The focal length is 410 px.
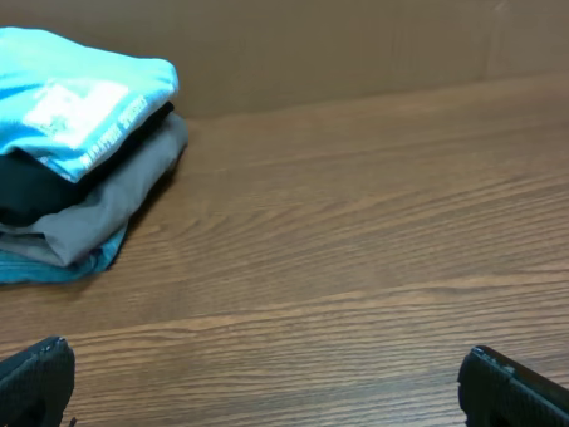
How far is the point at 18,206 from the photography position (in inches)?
11.78

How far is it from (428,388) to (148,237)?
268 millimetres

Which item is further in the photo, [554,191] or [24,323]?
[554,191]

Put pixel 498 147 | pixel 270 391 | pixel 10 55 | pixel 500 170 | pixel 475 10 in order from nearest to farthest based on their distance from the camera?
pixel 270 391 → pixel 10 55 → pixel 500 170 → pixel 498 147 → pixel 475 10

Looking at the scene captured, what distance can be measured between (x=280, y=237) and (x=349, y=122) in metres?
0.246

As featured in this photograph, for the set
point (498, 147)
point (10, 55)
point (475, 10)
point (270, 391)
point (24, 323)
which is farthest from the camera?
point (475, 10)

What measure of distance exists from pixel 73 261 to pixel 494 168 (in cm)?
40.9

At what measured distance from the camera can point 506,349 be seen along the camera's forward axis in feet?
0.870

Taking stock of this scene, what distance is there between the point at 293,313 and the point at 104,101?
0.797 feet

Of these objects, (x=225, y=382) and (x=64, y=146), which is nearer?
(x=225, y=382)

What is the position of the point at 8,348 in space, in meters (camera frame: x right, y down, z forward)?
(-0.204, 0.100, 0.291)

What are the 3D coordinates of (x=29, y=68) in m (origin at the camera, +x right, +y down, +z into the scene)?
(-0.233, -0.133, 0.363)

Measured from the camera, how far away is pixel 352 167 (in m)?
0.454

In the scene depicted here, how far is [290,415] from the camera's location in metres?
0.240

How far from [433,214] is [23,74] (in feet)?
1.276

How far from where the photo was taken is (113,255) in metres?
0.350

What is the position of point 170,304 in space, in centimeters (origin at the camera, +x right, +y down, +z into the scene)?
(-8.9, 7.1, 31.5)

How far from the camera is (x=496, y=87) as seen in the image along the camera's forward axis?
23.56 inches

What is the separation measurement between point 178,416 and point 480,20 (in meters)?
0.605

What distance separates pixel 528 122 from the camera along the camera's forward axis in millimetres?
507

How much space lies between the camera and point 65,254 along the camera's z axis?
301mm

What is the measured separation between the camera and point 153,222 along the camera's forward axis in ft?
1.320

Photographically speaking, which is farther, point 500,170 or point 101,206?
point 500,170
